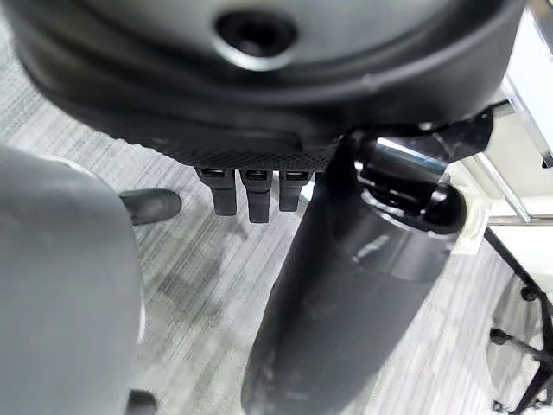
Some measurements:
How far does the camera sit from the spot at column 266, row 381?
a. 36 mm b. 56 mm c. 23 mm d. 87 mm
d
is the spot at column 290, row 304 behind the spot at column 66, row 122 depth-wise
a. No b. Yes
a
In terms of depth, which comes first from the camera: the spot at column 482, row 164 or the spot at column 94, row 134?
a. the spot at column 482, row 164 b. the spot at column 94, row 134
b
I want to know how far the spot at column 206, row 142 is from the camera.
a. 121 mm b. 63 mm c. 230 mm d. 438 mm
b
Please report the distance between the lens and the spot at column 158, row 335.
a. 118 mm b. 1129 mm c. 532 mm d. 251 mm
c
